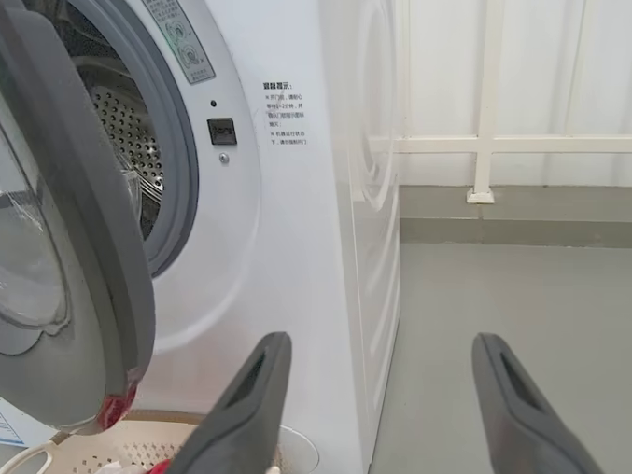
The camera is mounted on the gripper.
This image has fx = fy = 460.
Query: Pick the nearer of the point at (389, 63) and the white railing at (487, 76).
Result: the point at (389, 63)
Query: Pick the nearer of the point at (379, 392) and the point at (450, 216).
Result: the point at (379, 392)
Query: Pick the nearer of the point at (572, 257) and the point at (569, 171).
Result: the point at (572, 257)
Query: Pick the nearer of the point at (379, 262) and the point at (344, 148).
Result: the point at (344, 148)
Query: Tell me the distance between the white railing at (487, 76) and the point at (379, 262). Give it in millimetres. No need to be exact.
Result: 661mm
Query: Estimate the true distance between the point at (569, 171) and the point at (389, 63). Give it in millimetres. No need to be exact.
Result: 845mm
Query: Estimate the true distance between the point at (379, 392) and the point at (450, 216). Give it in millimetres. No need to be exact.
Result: 599mm
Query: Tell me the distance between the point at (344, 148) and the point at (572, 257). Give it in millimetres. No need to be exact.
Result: 882mm
